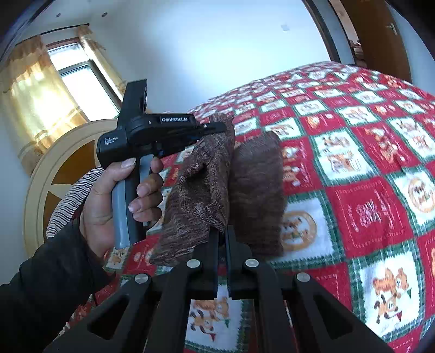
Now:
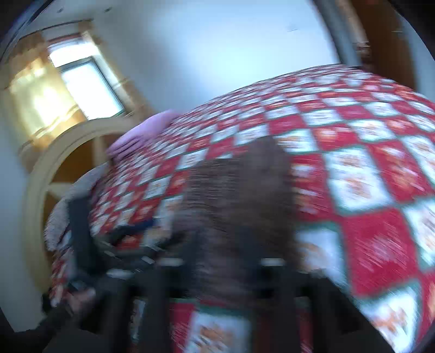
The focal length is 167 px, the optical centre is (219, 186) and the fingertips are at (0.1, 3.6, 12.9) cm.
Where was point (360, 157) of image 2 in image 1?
[346, 138]
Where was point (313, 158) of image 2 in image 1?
[300, 141]
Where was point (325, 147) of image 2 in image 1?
[312, 131]
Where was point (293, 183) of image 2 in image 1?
[281, 163]
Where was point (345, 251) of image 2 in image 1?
[333, 217]
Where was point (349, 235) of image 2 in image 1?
[336, 203]
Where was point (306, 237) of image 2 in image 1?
[294, 206]
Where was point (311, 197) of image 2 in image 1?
[297, 173]
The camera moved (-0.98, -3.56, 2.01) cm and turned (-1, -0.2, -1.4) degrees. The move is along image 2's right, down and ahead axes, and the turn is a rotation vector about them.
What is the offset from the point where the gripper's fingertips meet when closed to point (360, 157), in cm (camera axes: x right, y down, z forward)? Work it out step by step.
Same point in image 1: (346, 138)
Lens distortion: too large to triangulate
Estimated depth ≈ 20.4 cm
Right of the camera ≈ 23.8 cm
Down from the camera ≈ -4.9 cm
Offset = (right, down, depth) − fingertips = (23.8, -4.9, 20.4) − (0.1, 3.6, 12.9) = (23.7, -8.5, 7.5) cm
Between the fingers? no
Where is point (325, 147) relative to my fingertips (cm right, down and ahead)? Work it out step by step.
Same point in image 1: (312, 131)
Lens distortion: too large to triangulate
Estimated depth ≈ 26.2 cm
Right of the camera ≈ 19.9 cm
Down from the camera ≈ -7.4 cm
Offset = (right, down, depth) − fingertips = (19.9, -7.4, 26.2) − (0.1, 3.6, 12.9) = (19.8, -11.0, 13.3) cm
Between the fingers? no
